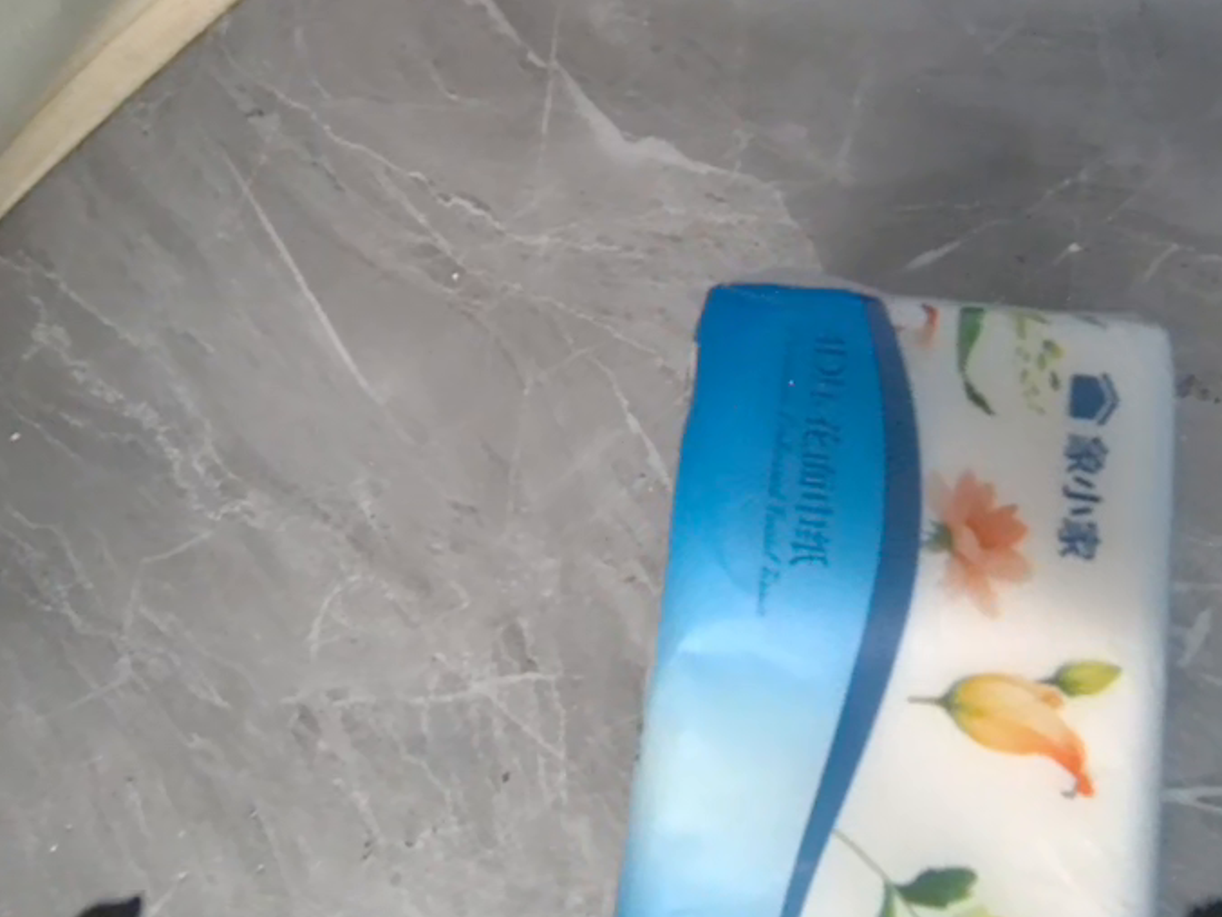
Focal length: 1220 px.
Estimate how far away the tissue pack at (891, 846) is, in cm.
15.6
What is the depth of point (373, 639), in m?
0.268
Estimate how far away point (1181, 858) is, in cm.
23.2
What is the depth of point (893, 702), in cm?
16.1
